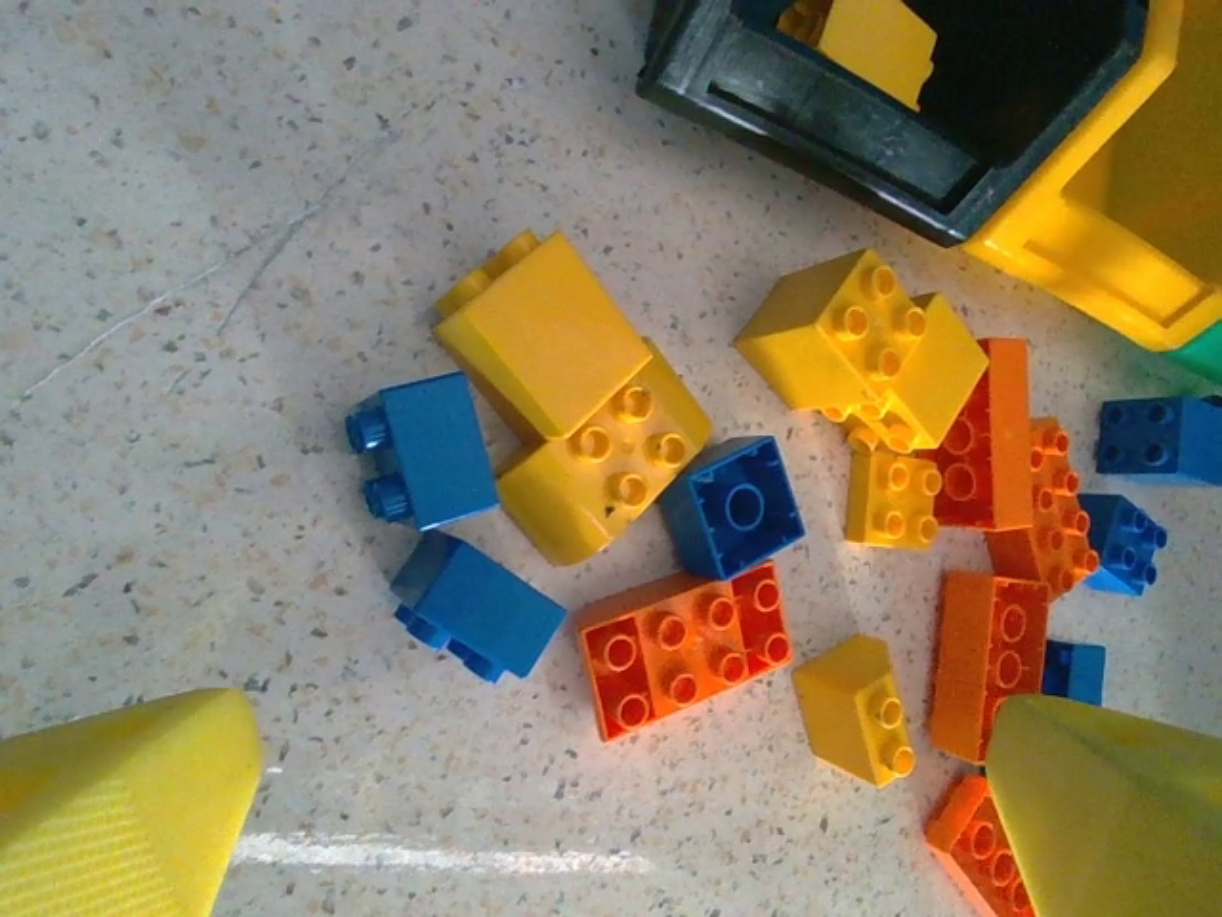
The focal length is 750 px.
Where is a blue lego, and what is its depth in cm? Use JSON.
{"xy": [732, 507], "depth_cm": 21.5}
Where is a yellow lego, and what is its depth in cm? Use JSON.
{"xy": [846, 688], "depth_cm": 22.3}
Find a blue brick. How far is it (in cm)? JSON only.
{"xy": [464, 606], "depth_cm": 16.4}
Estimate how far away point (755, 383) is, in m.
0.238
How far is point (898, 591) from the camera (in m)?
0.264
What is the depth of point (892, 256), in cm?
26.5
